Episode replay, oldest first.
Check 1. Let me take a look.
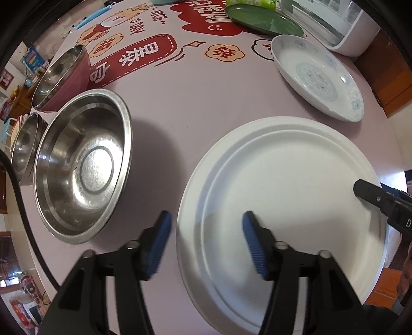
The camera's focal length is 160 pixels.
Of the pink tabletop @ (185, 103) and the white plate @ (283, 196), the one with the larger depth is the pink tabletop.
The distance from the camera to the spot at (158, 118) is 0.168 meters.
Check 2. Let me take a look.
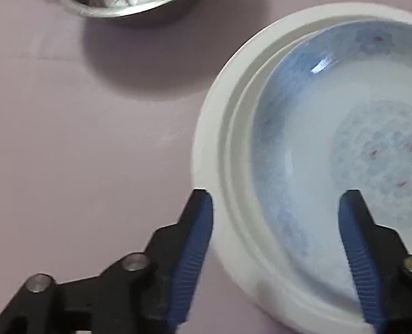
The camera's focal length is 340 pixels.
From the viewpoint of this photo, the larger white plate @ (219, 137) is 0.191 meters away.
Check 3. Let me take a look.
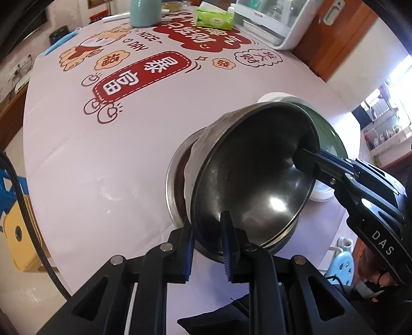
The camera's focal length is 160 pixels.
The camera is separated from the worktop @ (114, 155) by 0.196 meters.
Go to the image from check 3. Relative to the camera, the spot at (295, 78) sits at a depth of 0.371 meters.
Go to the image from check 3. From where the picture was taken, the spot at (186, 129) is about 0.230 meters away.
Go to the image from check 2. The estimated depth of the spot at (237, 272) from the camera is 0.171 meters.
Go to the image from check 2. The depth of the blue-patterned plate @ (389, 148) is 0.192 meters.
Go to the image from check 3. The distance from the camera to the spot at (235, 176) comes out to 0.134 meters.
